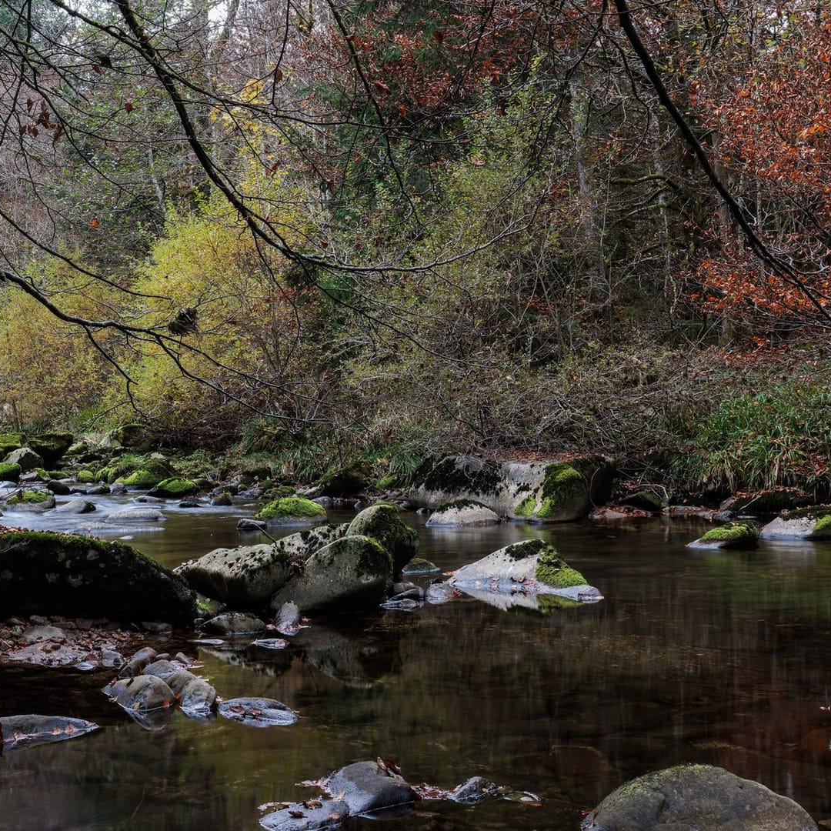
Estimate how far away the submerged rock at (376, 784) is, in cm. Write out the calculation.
Edge pixels: (329, 795), (404, 778)
True size: about 30.5 cm
Size in the image = sqrt((404 - 329)^2 + (795 - 778)^2) = 77 px
Focal length: about 970 px
Depth = focal length * true size / size in the image = 970 * 30.5 / 77 = 384.2 cm
